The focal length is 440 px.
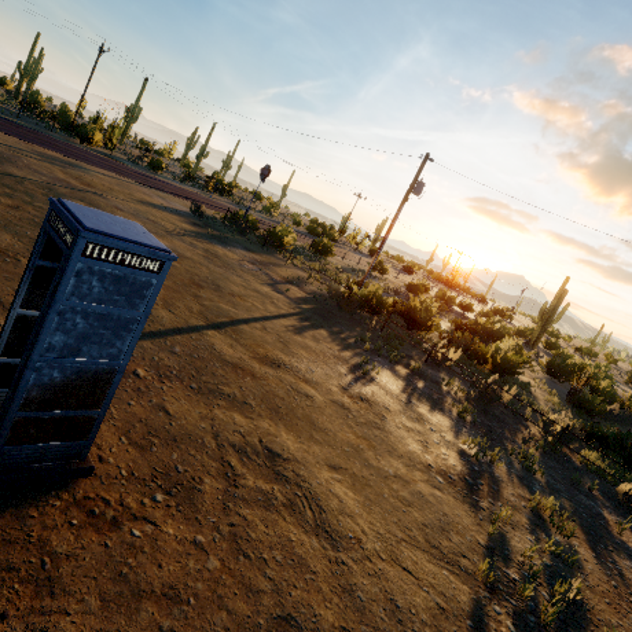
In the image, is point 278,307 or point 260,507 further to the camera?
point 278,307

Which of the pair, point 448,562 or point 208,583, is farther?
point 448,562

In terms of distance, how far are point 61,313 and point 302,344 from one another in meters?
9.58

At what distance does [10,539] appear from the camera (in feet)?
12.8

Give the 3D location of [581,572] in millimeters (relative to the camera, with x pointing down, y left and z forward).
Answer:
(4515, -4715, 8889)

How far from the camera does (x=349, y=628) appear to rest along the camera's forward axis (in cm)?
500

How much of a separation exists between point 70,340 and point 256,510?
3.28 metres

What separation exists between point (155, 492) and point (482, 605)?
15.2 feet

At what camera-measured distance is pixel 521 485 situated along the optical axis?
1127 cm

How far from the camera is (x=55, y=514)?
4.34m

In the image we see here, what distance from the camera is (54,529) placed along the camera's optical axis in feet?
13.7

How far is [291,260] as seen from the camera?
2628 centimetres

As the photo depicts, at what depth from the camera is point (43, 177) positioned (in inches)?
654

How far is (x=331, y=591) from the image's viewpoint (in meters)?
5.32

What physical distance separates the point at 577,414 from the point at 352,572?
21.6 m

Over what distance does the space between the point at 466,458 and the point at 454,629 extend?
5.73 metres

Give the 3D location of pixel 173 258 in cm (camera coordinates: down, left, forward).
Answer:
(-60, 147, 438)

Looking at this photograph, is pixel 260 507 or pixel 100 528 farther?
pixel 260 507

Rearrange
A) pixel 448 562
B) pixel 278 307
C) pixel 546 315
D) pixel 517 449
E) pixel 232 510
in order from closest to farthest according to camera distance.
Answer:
pixel 232 510 < pixel 448 562 < pixel 517 449 < pixel 278 307 < pixel 546 315

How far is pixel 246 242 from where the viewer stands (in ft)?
85.2

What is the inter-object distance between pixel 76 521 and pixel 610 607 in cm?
854

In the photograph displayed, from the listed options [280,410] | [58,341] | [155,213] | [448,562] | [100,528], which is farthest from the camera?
[155,213]

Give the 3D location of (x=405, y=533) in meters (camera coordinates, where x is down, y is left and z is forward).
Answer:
(3.21, -1.31, 7.14)
